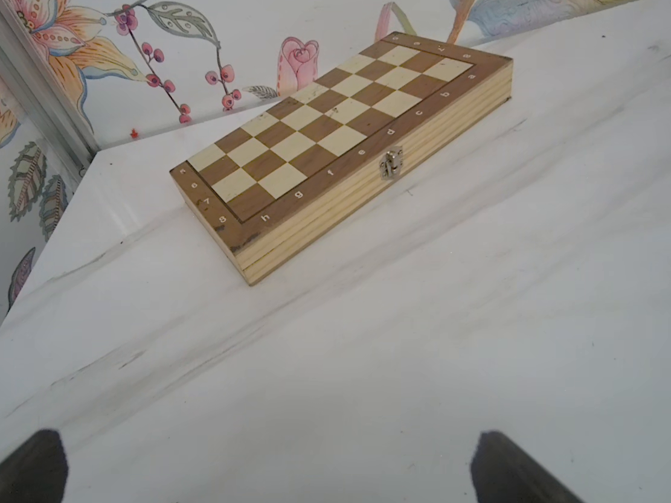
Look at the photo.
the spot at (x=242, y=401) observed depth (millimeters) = 204
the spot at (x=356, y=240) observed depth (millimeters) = 260
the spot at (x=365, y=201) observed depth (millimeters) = 277
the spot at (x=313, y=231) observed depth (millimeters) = 259
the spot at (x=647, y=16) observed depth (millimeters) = 362
